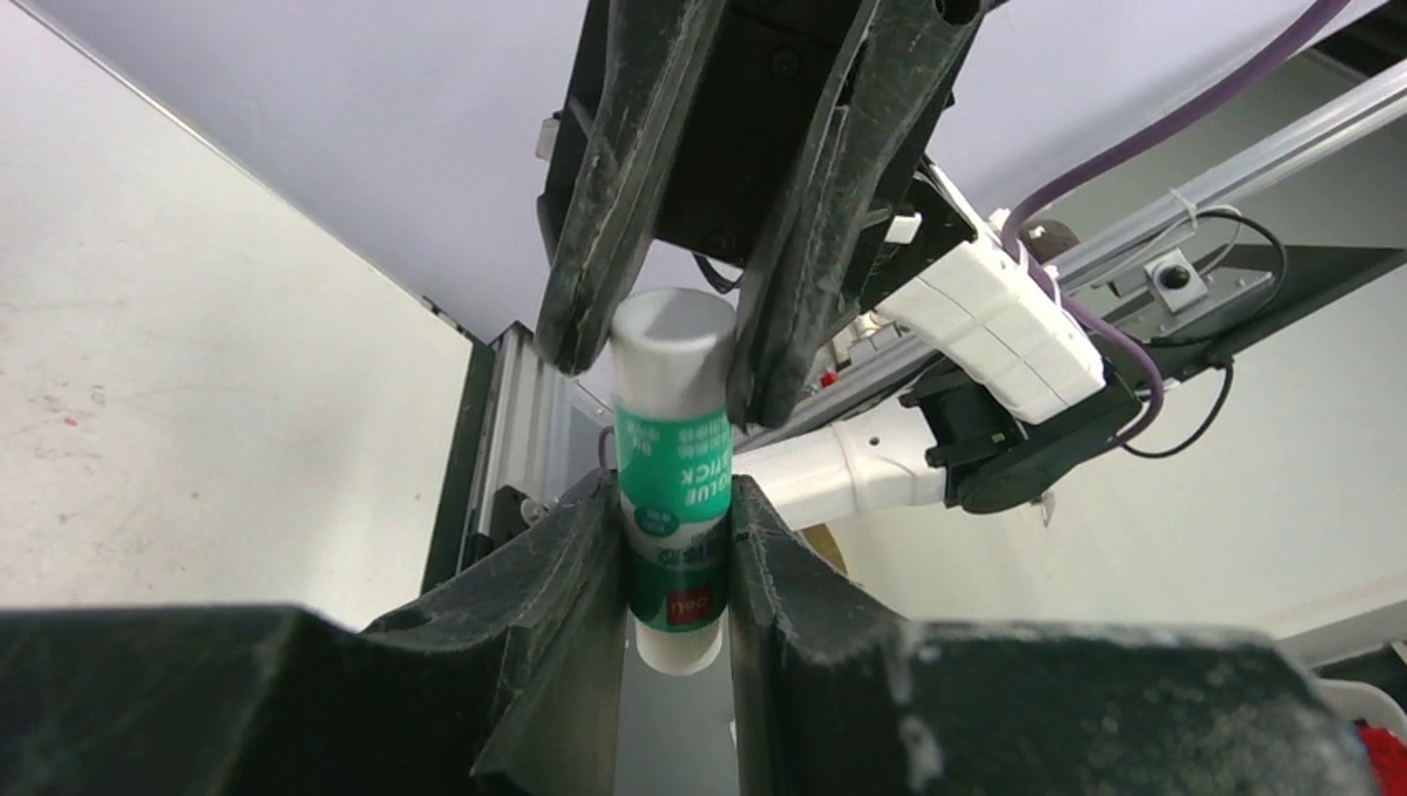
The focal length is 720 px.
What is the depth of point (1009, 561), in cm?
232.8
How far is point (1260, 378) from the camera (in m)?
2.206
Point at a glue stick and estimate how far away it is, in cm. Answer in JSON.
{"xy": [671, 324], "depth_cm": 10.8}
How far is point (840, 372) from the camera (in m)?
0.722
